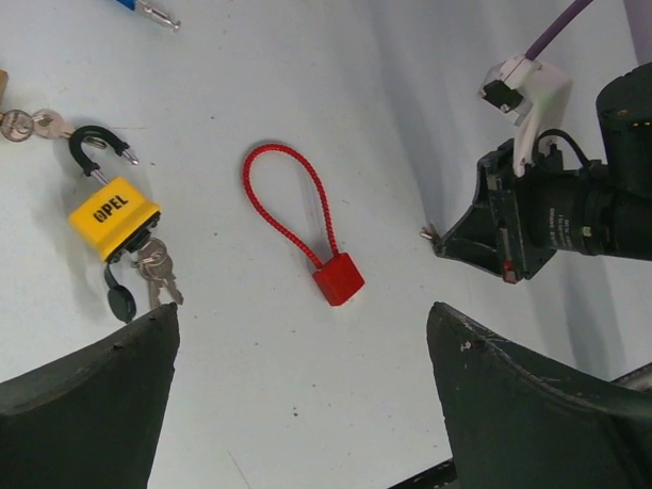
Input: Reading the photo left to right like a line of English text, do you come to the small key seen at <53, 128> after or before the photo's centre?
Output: before
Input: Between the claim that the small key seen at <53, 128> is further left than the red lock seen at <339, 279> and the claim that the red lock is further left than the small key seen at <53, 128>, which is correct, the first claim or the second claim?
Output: the first claim
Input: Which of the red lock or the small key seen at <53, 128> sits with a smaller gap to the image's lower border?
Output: the red lock
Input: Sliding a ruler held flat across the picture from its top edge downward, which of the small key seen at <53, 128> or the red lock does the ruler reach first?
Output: the small key
